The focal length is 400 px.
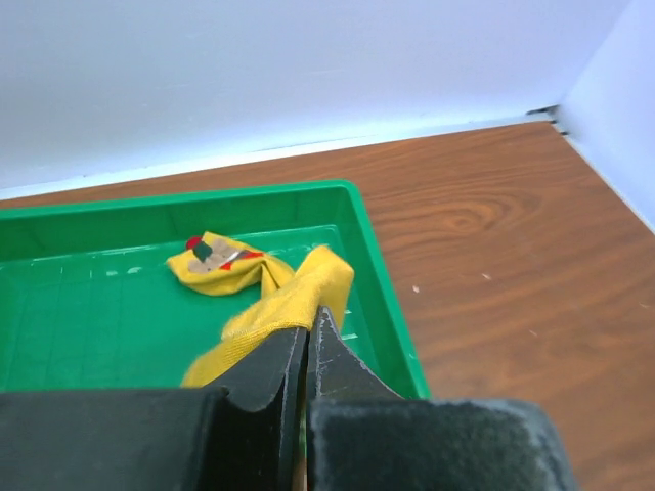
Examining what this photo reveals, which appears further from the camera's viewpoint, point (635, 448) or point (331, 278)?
point (635, 448)

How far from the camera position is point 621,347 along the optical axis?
409mm

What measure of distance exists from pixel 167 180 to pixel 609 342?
52.2cm

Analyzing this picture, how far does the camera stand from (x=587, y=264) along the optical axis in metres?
0.47

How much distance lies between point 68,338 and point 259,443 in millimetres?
379

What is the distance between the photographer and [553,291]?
0.44 metres

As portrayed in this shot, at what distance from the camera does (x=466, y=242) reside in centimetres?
46.3

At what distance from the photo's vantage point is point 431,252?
0.45 meters

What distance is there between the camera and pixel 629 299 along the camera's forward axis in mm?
445

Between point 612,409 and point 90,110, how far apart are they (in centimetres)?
59.9

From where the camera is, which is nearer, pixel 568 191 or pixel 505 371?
pixel 505 371

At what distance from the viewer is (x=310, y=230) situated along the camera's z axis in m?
0.44

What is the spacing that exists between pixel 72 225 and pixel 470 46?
0.50 m

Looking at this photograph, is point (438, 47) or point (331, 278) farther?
point (438, 47)

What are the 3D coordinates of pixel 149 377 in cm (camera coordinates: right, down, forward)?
(-15.6, 11.0, 33.6)

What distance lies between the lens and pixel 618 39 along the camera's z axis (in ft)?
1.85

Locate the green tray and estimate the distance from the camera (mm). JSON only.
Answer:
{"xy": [387, 307], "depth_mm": 335}

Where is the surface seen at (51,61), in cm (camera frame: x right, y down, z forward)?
(-26.6, -17.6, 37.1)
